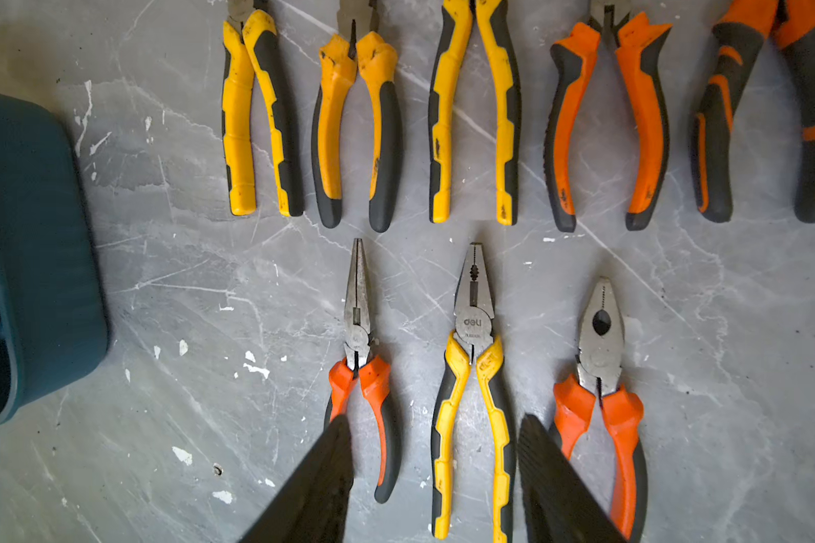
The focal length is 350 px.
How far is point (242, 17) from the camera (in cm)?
22.3
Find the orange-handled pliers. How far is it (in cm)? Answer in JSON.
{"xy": [596, 385], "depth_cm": 18.9}
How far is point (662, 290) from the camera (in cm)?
18.6
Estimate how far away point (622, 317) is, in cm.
17.9
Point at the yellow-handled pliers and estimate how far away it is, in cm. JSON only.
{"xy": [248, 27], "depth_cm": 21.9}
